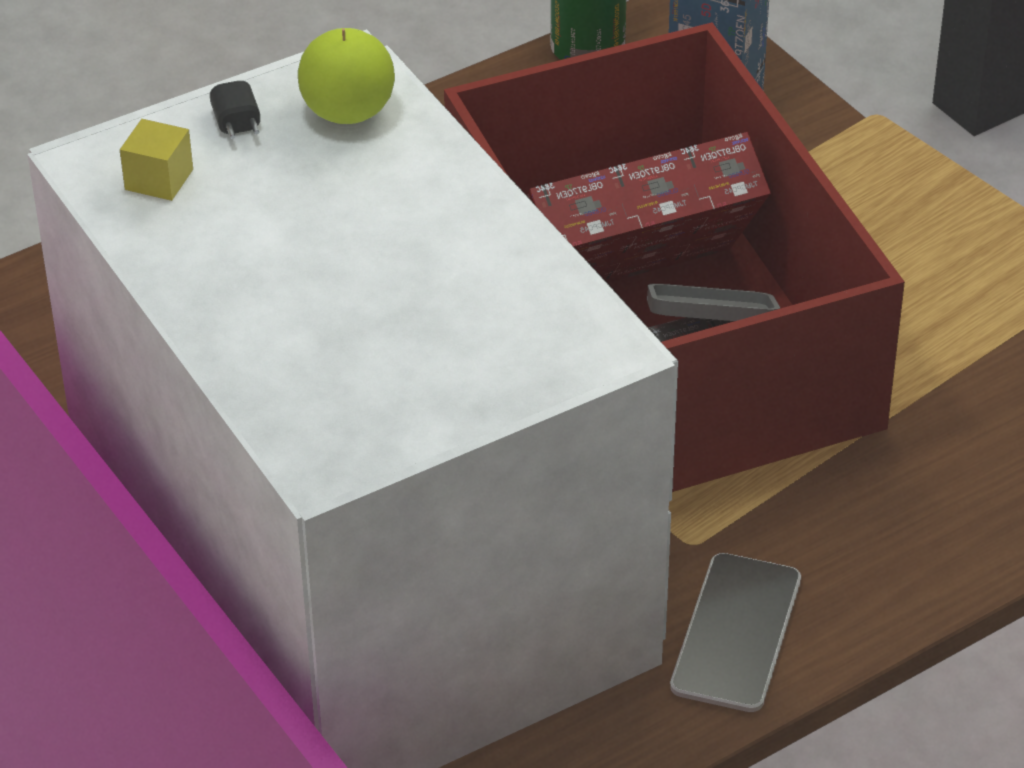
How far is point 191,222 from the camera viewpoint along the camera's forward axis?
7.184ft

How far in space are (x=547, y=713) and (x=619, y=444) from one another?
273 millimetres

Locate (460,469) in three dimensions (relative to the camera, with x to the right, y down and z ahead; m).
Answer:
(-0.036, 0.060, 2.018)

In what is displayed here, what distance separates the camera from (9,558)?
2.548 metres

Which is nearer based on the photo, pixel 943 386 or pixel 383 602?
pixel 383 602

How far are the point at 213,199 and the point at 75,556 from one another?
33.8 cm

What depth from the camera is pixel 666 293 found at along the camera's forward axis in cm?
249.5

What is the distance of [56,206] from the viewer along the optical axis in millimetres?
2230

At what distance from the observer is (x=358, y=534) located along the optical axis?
2.003 meters

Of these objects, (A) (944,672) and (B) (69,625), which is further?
(A) (944,672)

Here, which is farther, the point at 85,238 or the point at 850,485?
the point at 850,485

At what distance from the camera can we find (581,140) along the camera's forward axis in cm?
264.8

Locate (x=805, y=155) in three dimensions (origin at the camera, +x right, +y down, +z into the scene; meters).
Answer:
(0.252, -0.196, 2.488)

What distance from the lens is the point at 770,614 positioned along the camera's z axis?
2.325 meters

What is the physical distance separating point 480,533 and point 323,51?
41.5cm

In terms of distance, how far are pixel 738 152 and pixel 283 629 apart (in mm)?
679

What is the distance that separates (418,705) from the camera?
2163 millimetres

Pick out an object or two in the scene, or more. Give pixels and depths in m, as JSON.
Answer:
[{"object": "tray", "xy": [708, 302], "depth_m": 2.477}, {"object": "phone", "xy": [736, 632], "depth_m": 2.312}]
